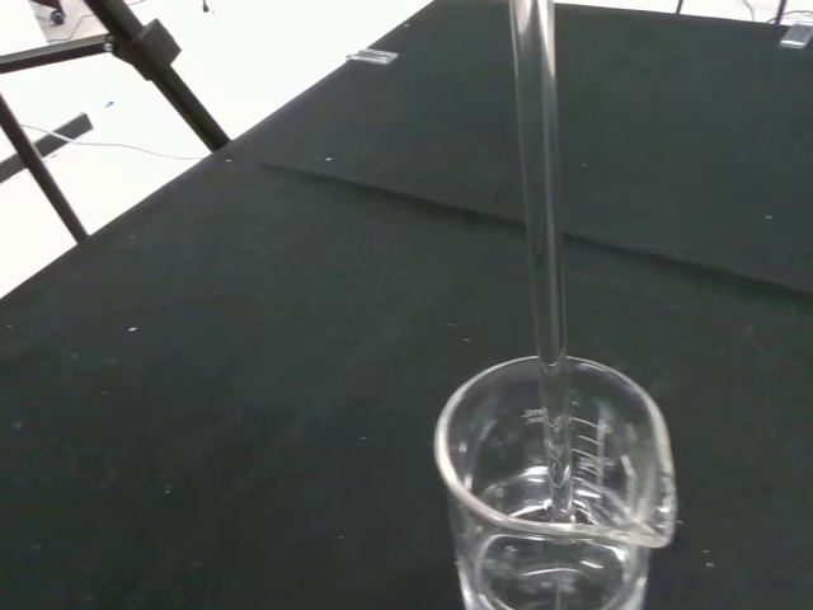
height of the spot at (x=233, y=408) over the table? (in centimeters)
0.0

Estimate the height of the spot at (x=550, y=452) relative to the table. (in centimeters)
5.3

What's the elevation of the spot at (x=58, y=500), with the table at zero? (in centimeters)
0.0

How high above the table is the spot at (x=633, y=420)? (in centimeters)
8.6

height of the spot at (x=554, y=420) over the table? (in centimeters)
6.9

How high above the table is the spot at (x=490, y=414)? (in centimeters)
8.0

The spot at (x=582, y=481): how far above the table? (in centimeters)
4.1

